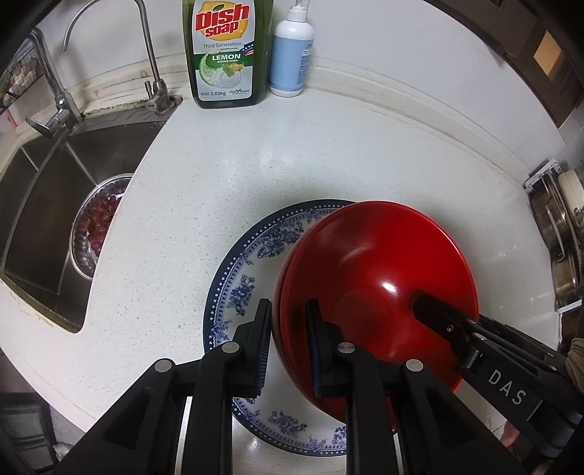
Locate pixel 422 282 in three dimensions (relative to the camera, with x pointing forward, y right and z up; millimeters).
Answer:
(134, 92, -23)

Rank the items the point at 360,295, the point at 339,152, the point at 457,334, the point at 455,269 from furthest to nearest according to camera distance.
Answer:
the point at 339,152 → the point at 360,295 → the point at 455,269 → the point at 457,334

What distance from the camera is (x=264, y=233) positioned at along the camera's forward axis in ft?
0.551

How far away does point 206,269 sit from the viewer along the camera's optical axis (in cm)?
18.2

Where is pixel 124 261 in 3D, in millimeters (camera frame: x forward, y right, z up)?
(172, -158, -12)

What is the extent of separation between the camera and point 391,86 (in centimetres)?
28.9

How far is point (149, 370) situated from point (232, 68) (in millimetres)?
302

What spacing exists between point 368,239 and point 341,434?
0.485 ft

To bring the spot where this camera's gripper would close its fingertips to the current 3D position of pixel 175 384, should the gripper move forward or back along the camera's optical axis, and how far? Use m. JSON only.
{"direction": "back", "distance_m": 0.071}

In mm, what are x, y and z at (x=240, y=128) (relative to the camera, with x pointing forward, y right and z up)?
(252, -62, 152)

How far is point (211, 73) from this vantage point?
0.205 meters

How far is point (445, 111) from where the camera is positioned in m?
0.297

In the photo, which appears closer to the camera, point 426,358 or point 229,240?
point 426,358

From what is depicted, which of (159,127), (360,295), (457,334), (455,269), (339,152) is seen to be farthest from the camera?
(159,127)

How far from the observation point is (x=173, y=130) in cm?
24.1

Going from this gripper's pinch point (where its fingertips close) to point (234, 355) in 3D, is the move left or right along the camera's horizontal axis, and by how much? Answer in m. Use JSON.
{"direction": "left", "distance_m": 0.019}

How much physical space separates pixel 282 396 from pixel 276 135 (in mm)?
272

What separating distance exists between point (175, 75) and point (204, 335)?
1.395 feet

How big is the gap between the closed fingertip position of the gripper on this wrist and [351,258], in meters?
0.052

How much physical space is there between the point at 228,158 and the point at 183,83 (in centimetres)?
23.8

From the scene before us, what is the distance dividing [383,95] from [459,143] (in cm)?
20.7

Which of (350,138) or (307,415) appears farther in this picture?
(350,138)

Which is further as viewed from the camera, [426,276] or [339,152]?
[339,152]

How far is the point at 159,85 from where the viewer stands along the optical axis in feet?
0.766

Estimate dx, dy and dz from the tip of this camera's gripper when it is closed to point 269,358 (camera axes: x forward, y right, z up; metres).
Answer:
(0.015, -0.014, -0.043)

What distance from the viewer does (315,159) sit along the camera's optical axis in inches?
9.63

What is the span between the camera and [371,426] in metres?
0.042
